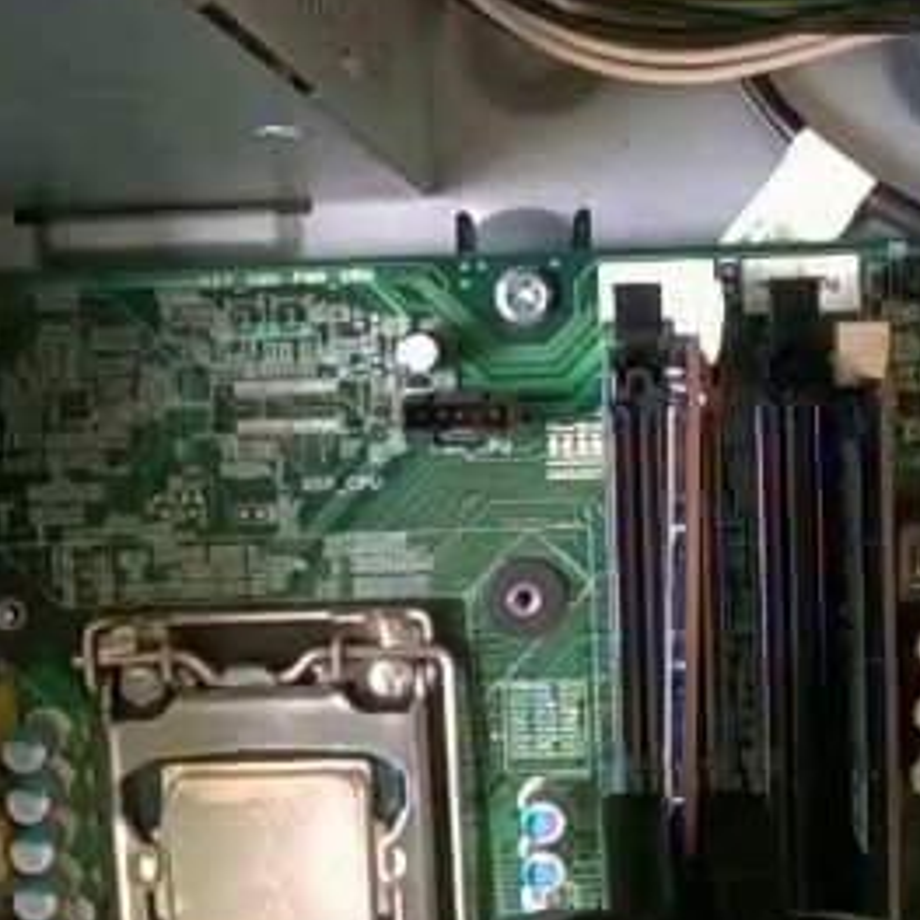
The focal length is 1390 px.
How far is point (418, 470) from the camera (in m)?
0.199
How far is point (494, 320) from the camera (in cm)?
19.8
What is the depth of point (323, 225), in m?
0.202
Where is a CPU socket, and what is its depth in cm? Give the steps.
Location: (281, 739)
Endpoints: (116, 822), (463, 778)
Apparent size = sqrt((463 - 116)^2 + (822 - 778)^2) = 350 px
Real size: about 5.1 cm
Depth = focal length * real size / apparent size = 1390 * 5.1 / 350 = 20.3 cm
